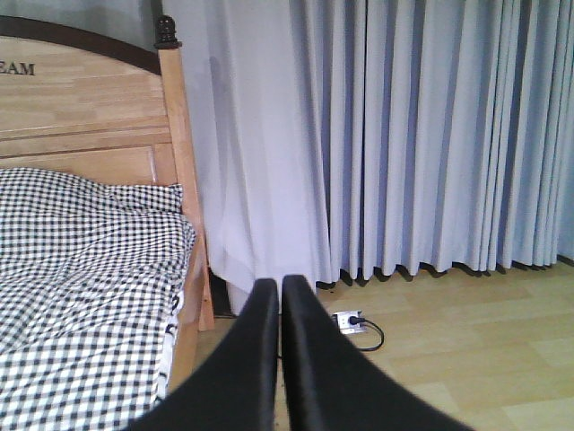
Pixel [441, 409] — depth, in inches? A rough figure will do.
51
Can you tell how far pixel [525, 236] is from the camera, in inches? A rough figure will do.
76
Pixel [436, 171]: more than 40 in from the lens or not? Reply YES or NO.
YES
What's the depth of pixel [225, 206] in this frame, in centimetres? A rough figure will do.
163
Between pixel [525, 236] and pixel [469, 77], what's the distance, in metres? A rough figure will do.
0.74
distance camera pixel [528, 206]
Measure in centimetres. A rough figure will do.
188
